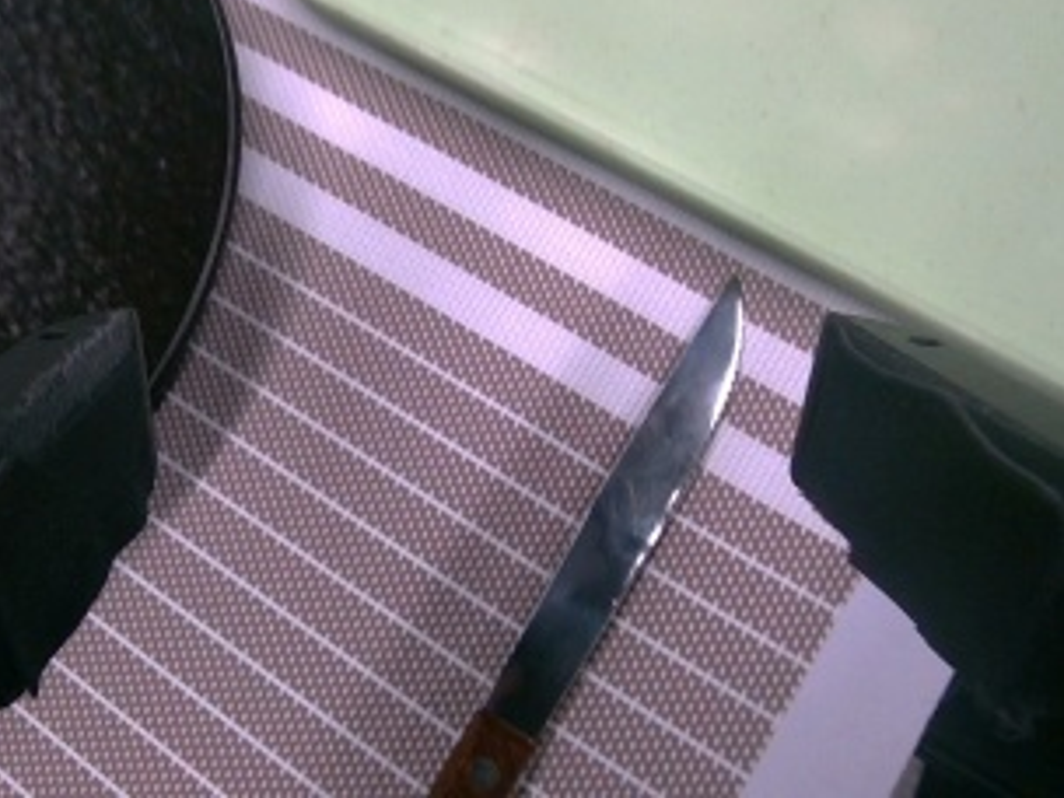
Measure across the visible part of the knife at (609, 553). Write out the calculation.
Actual size ≈ 1.4 cm
Edges: (578, 535), (638, 570)
Apparent size = √((638 − 578)² + (570 − 535)²) = 69 px
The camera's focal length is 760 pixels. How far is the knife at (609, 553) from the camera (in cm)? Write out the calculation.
Distance = focal length × actual size ÷ apparent size = 760 × 1.4 ÷ 69 = 15.4 cm
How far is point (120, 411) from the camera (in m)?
0.089
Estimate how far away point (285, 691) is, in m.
0.164
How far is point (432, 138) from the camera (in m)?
0.186
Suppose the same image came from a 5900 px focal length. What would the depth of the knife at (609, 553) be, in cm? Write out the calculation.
Distance = focal length × actual size ÷ apparent size = 5900 × 1.4 ÷ 69 = 119.7 cm
